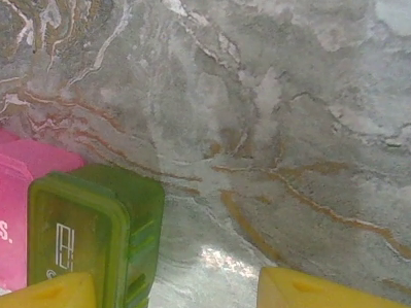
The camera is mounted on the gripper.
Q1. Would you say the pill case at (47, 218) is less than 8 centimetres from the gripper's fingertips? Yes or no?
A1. Yes

